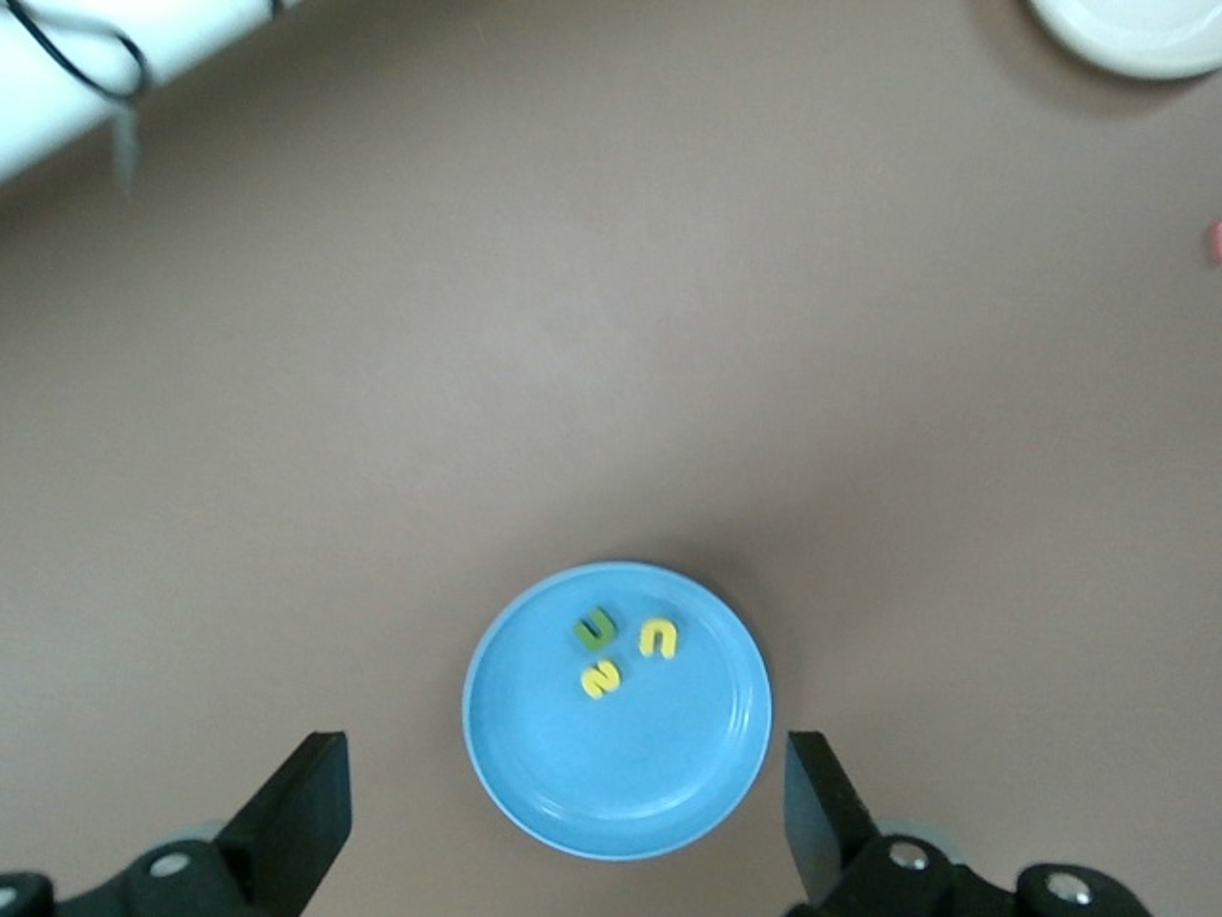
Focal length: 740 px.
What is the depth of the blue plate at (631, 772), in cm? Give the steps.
Real size ≈ 19.7 cm
Opposite edges: (464, 710), (770, 710)
Apparent size = 770 - 464 = 306 px
Depth = focal length · real size / apparent size = 740 · 19.7 / 306 = 47.6 cm
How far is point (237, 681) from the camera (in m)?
0.494
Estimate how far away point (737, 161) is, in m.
0.473
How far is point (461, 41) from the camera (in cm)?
46.6
